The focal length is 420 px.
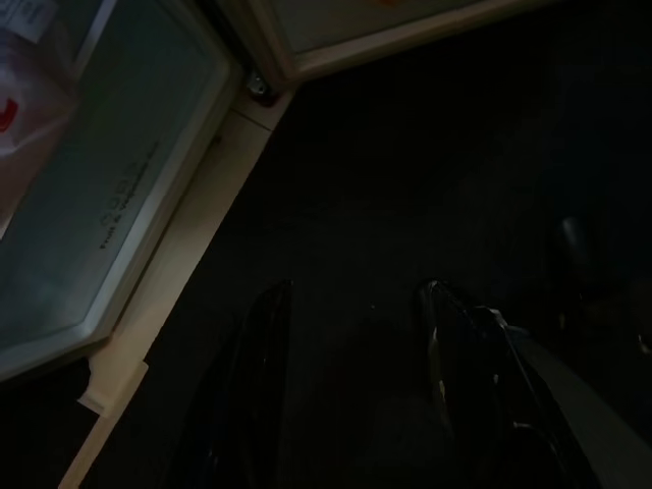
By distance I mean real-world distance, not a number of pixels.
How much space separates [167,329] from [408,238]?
15.79 inches

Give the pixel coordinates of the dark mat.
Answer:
[429,184]

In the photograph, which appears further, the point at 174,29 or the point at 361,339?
the point at 361,339

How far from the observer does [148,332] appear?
2.119 feet

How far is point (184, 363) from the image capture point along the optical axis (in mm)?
647

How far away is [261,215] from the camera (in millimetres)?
638

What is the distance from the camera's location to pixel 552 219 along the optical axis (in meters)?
0.608

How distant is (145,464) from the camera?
2.145 feet

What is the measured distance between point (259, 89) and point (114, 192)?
251mm

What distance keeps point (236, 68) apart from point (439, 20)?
0.907 feet

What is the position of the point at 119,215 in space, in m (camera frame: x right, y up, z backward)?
(-0.271, 0.034, -0.530)

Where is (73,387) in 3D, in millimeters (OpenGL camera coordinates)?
(-405, -231, -648)

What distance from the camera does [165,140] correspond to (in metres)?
0.531

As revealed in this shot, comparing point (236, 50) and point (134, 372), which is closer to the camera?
point (236, 50)

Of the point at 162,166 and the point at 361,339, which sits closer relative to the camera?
the point at 162,166

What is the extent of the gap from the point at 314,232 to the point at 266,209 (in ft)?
0.271

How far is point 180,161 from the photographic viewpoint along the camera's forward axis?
0.565 m

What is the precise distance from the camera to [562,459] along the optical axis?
0.060m
